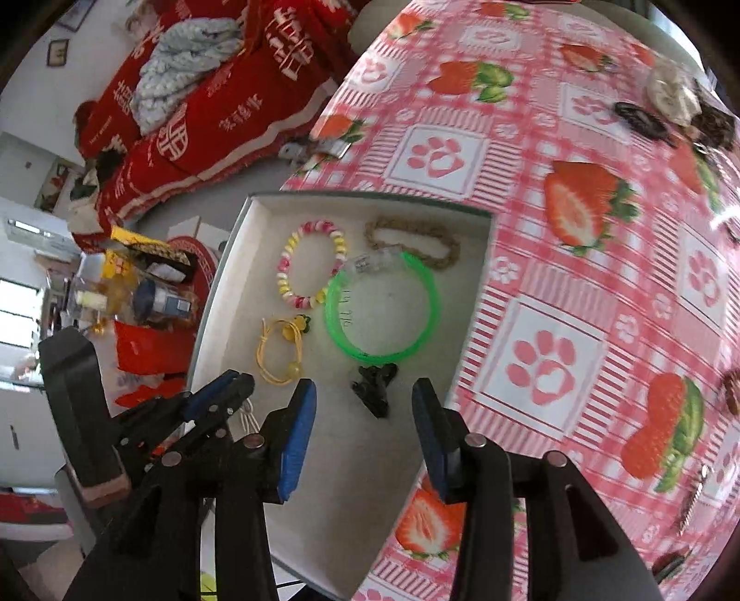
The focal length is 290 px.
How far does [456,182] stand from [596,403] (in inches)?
7.27

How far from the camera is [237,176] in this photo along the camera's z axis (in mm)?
1183

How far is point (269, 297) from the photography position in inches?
9.28

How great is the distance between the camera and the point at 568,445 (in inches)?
5.12

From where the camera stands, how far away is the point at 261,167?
1119mm

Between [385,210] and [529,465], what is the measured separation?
0.173 meters

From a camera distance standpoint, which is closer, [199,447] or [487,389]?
[199,447]

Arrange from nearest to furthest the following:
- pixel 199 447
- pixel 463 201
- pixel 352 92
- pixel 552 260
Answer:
pixel 199 447 → pixel 552 260 → pixel 463 201 → pixel 352 92

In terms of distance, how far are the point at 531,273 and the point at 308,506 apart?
239mm

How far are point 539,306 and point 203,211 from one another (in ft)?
5.002

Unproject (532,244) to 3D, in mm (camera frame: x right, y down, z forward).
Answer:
(109, -39, 168)

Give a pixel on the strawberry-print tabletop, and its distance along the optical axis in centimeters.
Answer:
(579, 231), 15.4 centimeters

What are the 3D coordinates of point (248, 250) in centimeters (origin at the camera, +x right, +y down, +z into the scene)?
(-11.4, -4.8, 24.9)

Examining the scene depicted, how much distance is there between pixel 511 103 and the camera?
0.191 metres

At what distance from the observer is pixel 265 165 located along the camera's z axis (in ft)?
3.642

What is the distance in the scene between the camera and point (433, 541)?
0.479 ft

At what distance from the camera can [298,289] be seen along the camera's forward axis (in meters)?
0.222
